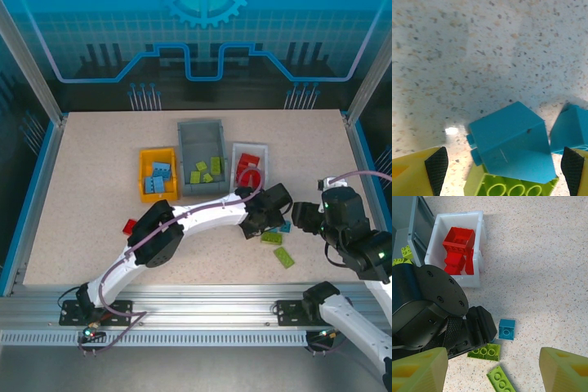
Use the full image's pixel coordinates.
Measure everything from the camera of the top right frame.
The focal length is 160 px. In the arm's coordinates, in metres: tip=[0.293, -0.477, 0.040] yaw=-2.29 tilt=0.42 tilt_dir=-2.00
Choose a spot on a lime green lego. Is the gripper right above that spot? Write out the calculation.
Lime green lego: pixel (502, 187)
Going straight down, the gripper lands at: (504, 156)
Gap right in the picture ≈ 0.000 m
Gap up in the picture ≈ -0.028 m
Picture right, in the arm's axes = (cos(yaw), sin(yaw)) = (cos(-2.29), sin(-2.29)) = (-0.659, -0.752)
Picture up, in the arm's axes = (-sin(yaw), cos(yaw)) = (0.752, -0.659)
Move = gap right × picture right + gap up × picture up = 0.000 × (-0.659, -0.752) + (-0.028) × (0.752, -0.659) = (-0.021, 0.018) m
New position = tip + move = (0.293, -0.477) + (-0.021, 0.018) = (0.272, -0.459) m
Length of the move = √((-0.021)² + 0.018²) = 0.028 m
Lined up (within 0.02 m)? 0.028 ≥ 0.02, so no
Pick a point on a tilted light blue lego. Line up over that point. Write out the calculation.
Tilted light blue lego: pixel (511, 140)
Going straight down, the gripper lands at: (504, 156)
Gap right in the picture ≈ 0.003 m
Gap up in the picture ≈ 0.012 m
Picture right, in the arm's axes = (cos(yaw), sin(yaw)) = (cos(-2.29), sin(-2.29)) = (-0.659, -0.752)
Picture up, in the arm's axes = (-sin(yaw), cos(yaw)) = (0.752, -0.659)
Move = gap right × picture right + gap up × picture up = 0.003 × (-0.659, -0.752) + 0.012 × (0.752, -0.659) = (0.007, -0.010) m
New position = tip + move = (0.293, -0.477) + (0.007, -0.010) = (0.300, -0.487) m
Length of the move = √(0.007² + (-0.010)²) = 0.012 m
Lined up to begin with (within 0.02 m)? 0.012 < 0.02, so yes
